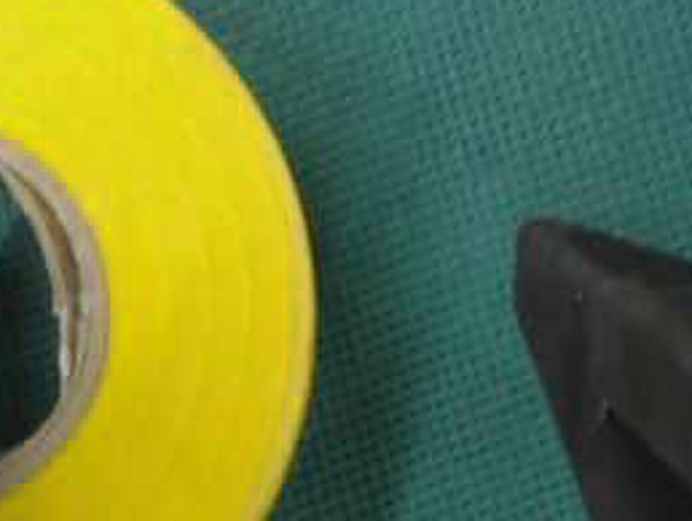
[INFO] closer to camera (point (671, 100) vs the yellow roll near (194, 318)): The yellow roll near (194, 318).
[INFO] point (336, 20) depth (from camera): 17.3 centimeters.
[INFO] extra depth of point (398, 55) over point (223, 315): 2.4 centimeters.
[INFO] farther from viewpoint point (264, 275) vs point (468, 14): Point (468, 14).
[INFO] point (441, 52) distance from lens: 17.3 centimeters.
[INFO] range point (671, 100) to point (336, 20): 3.4 centimeters.
